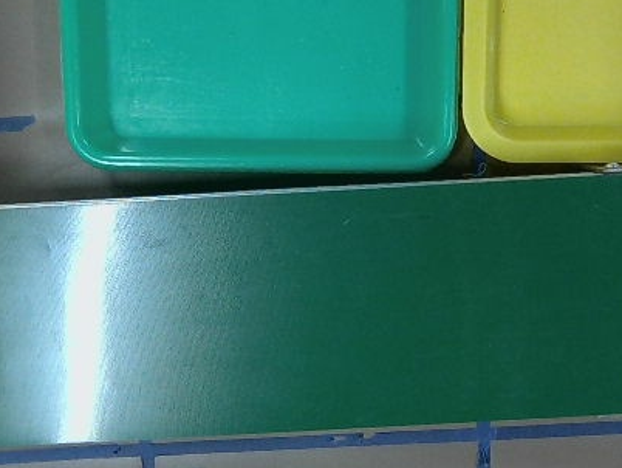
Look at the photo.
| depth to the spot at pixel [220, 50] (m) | 0.481 |
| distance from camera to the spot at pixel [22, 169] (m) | 0.507 |
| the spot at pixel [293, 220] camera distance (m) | 0.430 |
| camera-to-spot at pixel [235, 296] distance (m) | 0.441 |
